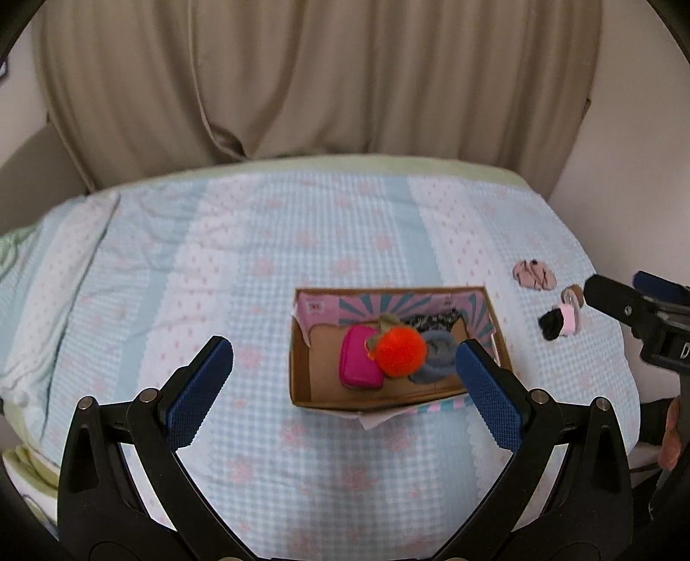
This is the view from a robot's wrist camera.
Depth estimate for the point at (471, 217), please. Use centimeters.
66.1cm

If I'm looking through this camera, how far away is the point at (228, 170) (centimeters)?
78.8cm

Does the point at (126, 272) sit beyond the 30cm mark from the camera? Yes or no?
Yes

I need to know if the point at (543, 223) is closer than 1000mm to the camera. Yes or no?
Yes

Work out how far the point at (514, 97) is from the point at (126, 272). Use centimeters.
136.7cm

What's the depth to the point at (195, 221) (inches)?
24.6in

